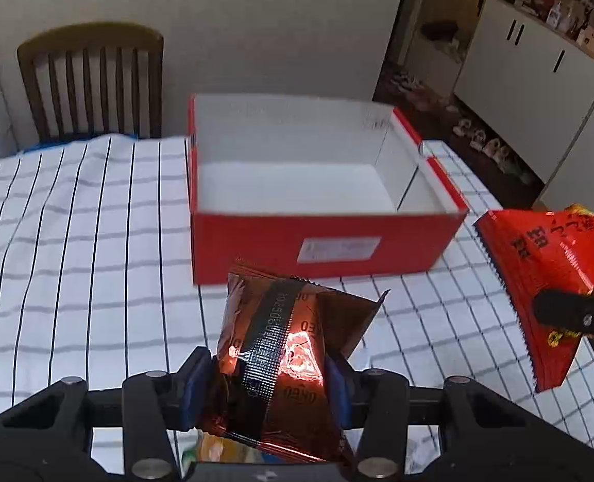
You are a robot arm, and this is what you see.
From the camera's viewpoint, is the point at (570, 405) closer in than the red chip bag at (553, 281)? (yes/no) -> no
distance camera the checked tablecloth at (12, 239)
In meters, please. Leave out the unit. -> 0.365
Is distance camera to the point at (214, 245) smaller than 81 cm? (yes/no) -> yes
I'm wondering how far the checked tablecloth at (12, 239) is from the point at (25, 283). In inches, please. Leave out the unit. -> 2.8
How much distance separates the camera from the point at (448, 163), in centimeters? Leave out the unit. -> 64.2
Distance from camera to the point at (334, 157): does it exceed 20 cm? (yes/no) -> yes
